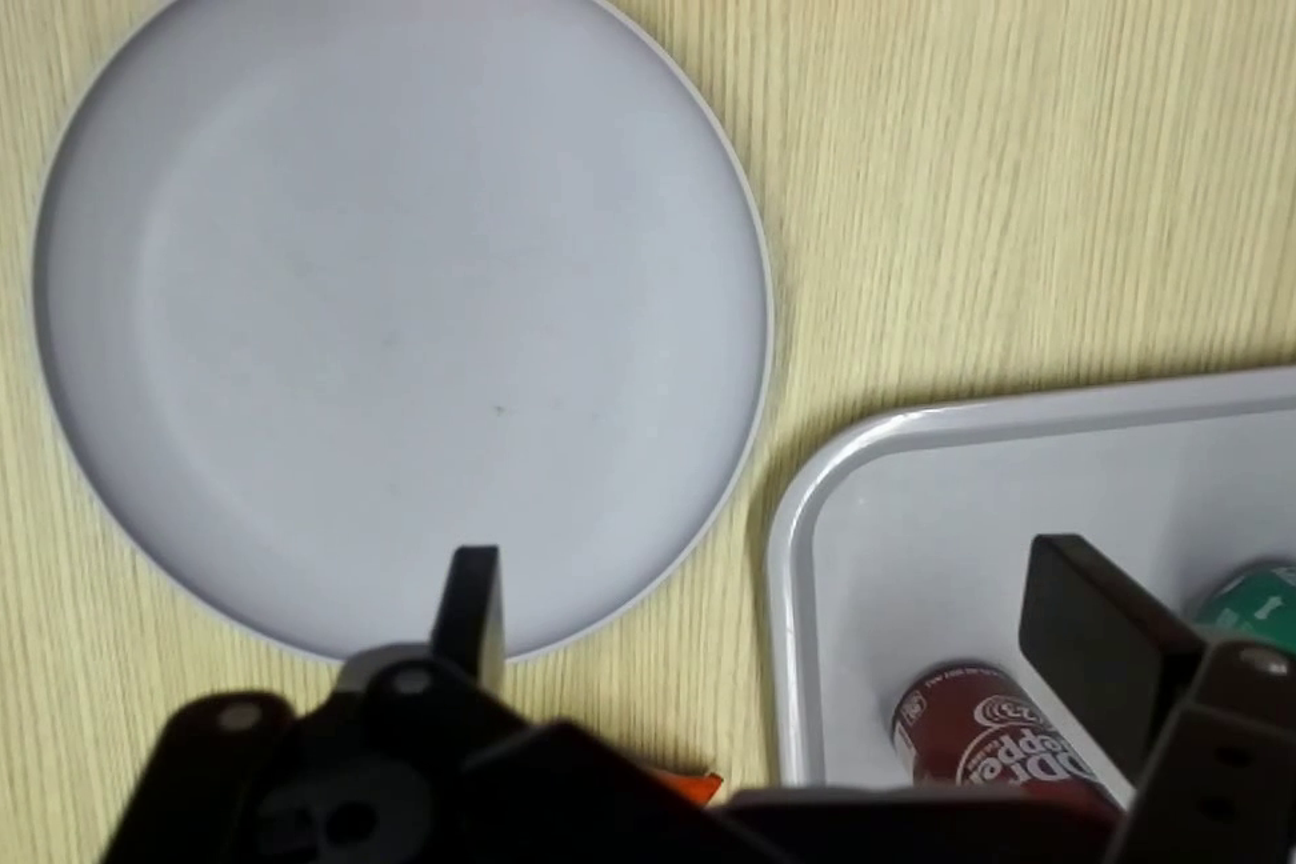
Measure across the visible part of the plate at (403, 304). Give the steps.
Physical span ≈ 26.5 cm
Opposite edges: (35, 329), (771, 329)
Span in the image = 771 − 35 = 736 px
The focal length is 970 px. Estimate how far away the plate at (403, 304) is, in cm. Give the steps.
Distance from the camera = focal length × physical span / span in the image = 970 × 26.5 / 736 = 34.9 cm
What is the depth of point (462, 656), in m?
0.12
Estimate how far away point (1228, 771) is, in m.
0.09
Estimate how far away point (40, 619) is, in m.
0.40
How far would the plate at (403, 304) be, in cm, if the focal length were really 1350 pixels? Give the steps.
Distance from the camera = focal length × physical span / span in the image = 1350 × 26.5 / 736 = 48.6 cm
